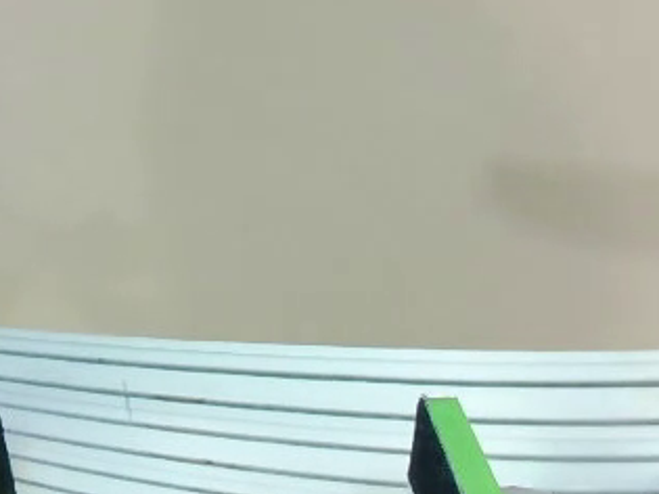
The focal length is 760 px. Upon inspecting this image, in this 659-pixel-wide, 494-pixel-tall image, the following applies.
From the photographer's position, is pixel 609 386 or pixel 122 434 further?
pixel 122 434

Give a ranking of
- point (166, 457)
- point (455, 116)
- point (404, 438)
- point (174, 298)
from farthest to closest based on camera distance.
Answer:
point (166, 457) → point (404, 438) → point (174, 298) → point (455, 116)

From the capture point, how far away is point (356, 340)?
42.0 cm

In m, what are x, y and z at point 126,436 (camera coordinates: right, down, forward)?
(-0.184, 0.178, 0.676)

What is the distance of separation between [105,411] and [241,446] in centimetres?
14.1

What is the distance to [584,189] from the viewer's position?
0.360 m

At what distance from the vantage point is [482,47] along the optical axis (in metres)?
0.359

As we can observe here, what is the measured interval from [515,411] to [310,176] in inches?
10.09

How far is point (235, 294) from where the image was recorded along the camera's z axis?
439 mm

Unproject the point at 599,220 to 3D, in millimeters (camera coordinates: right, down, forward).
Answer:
(134, -12, 361)

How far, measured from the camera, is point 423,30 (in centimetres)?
36.5

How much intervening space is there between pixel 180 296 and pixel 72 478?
37.6 cm

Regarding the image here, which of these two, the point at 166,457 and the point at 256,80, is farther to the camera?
the point at 166,457

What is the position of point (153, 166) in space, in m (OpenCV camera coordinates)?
(-0.102, -0.047, 0.436)

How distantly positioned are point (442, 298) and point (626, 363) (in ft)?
0.636

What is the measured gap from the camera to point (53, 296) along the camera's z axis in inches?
19.16

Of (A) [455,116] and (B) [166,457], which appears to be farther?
(B) [166,457]

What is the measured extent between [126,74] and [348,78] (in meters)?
0.136

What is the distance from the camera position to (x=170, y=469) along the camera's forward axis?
2.190 feet

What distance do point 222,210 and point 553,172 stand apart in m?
0.183

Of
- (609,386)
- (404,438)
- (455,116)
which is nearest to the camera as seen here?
(455,116)

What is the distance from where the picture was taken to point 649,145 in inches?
13.53

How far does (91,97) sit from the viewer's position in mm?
438
